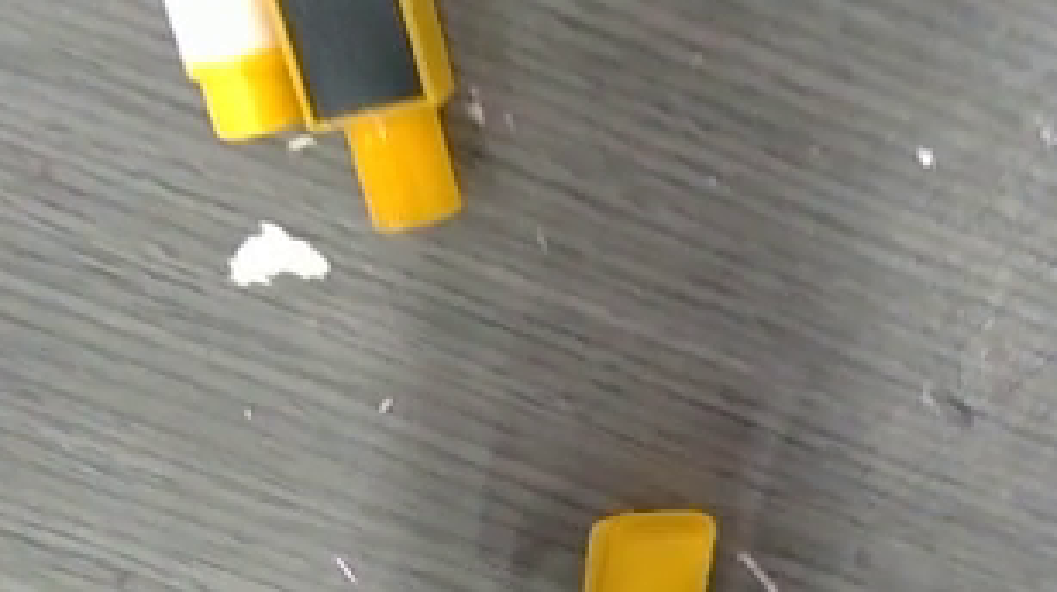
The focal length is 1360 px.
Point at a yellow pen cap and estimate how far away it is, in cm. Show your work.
Position in the image: (401, 149)
Opposite edges: (388, 112), (420, 225)
Apparent size = sqrt((420 - 388)**2 + (225 - 112)**2) = 117 px
Actual size ~ 1.1 cm
Depth = focal length * actual size / apparent size = 1360 * 1.1 / 117 = 12.8 cm
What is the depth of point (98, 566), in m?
0.161
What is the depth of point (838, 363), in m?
0.143
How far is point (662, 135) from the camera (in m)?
0.134
